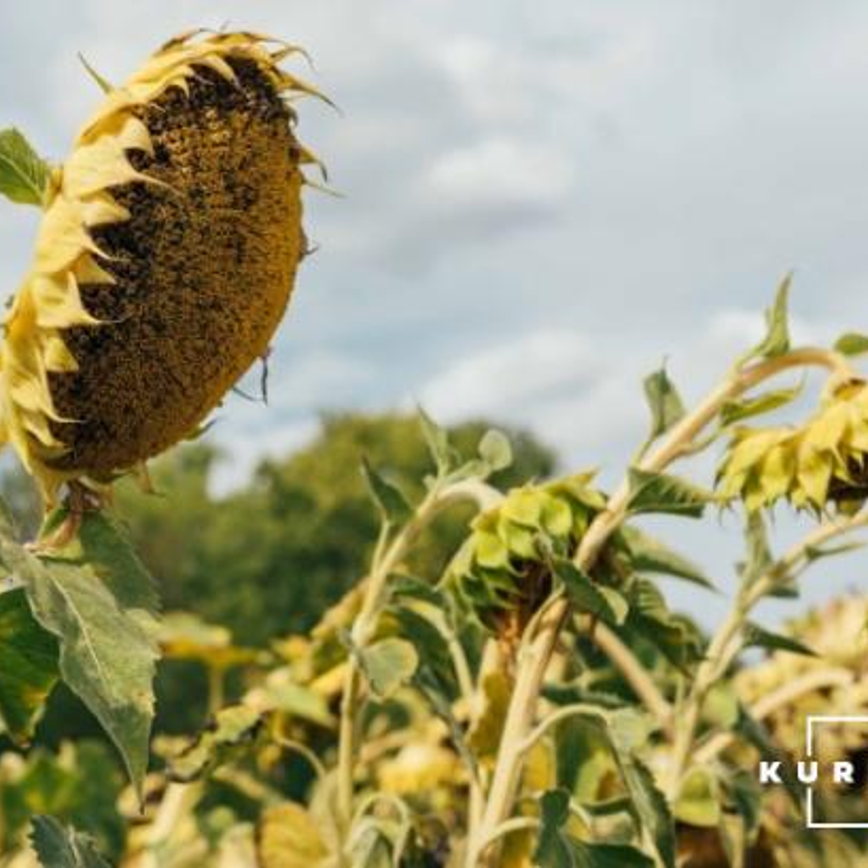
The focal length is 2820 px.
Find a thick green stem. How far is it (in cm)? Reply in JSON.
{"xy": [370, 625], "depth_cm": 198.5}
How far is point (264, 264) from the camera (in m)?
1.450
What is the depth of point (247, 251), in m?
1.439
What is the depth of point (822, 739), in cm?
251.0
